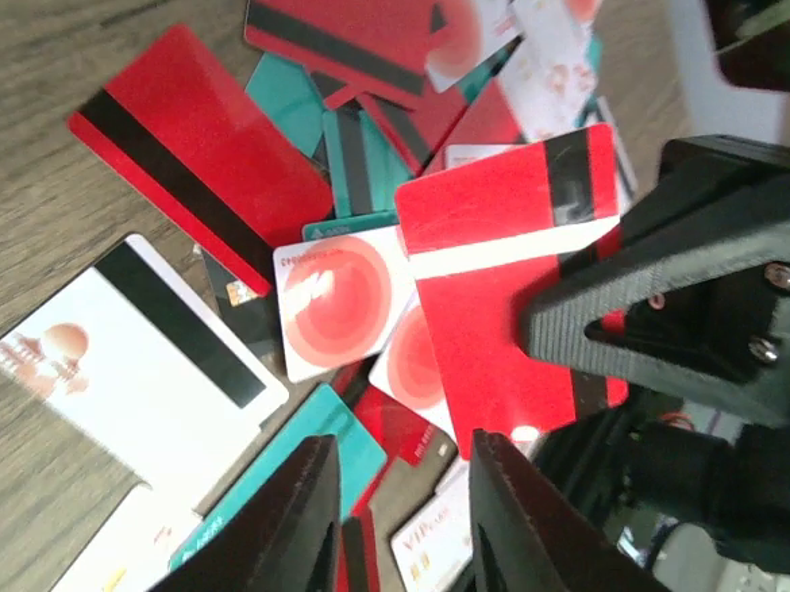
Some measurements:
(1) How should the red card @ <173, 122> be displaced, using the camera's left/right, up/down and forward/back directions, so that it sits where the white card @ <124, 558> is? In metres, please. Roughly is fine. Count right and up and forward as positive.
Solution: -0.01, -0.14, 0.00
(2) Horizontally in the image, is the teal credit card @ <367, 169> on the left or the right of the red card @ <173, 122>?
Solution: right
(3) So the gripper's too far from the teal credit card @ <367, 169> — which way should it move in the image, up or down?
Solution: up
